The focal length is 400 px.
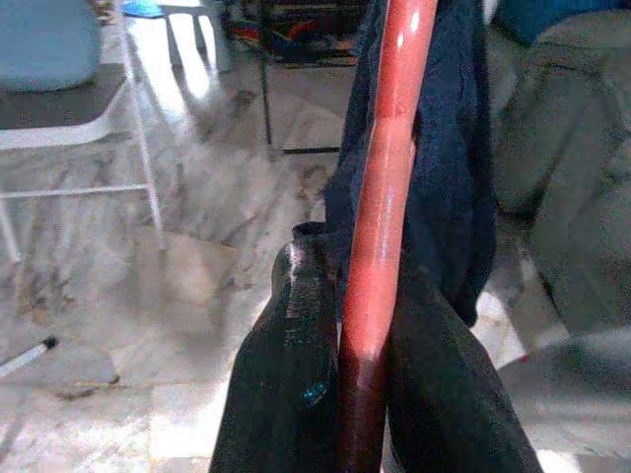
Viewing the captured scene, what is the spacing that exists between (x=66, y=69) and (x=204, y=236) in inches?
21.19

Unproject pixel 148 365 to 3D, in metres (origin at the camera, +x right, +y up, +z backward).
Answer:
(-0.391, -0.297, -0.920)

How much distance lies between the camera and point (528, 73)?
37.38 inches

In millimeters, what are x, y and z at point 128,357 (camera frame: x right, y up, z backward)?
(-442, -282, -931)

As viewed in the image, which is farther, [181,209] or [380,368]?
[181,209]

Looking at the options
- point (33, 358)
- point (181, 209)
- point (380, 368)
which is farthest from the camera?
point (181, 209)

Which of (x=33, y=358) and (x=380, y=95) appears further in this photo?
(x=33, y=358)

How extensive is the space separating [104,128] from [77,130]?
5.3 centimetres

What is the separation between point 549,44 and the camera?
2.898 feet

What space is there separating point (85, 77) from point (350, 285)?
1.150 meters

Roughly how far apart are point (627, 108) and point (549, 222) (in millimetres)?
302

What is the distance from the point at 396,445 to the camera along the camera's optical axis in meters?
0.058

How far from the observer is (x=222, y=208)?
1266mm

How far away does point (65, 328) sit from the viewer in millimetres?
978

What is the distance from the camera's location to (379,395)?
6.6 cm

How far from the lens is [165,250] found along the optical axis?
3.755 ft

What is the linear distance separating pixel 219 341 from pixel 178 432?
211mm

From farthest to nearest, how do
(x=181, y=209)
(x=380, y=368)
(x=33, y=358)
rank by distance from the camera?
(x=181, y=209)
(x=33, y=358)
(x=380, y=368)

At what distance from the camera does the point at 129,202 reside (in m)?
1.274

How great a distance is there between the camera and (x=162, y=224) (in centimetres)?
121.1

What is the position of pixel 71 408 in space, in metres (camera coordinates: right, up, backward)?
(-0.531, -0.371, -0.857)

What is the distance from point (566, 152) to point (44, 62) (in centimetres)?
123.4

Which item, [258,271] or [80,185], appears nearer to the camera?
[258,271]
